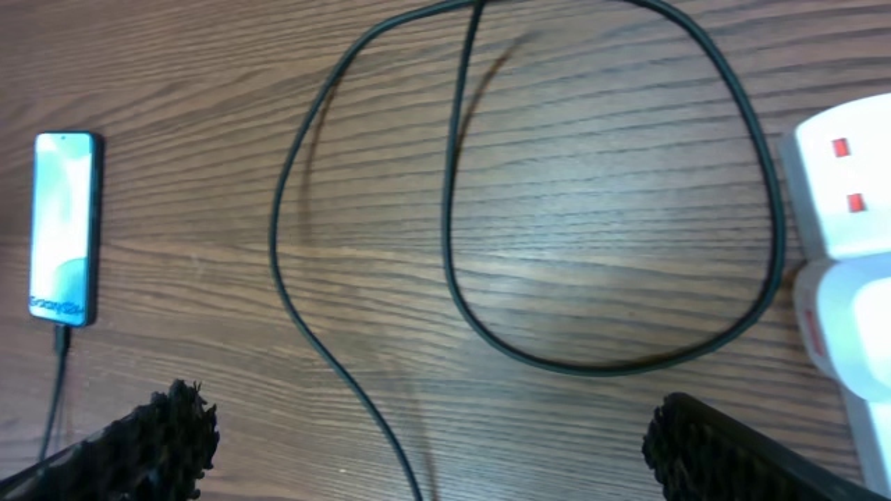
* **the socket at pixel column 842, row 166 ahead of fingertips along the approach axis:** 4 inches
* **offset from gripper axis to the socket at pixel column 842, row 166:** right 6 inches; up 1 inch
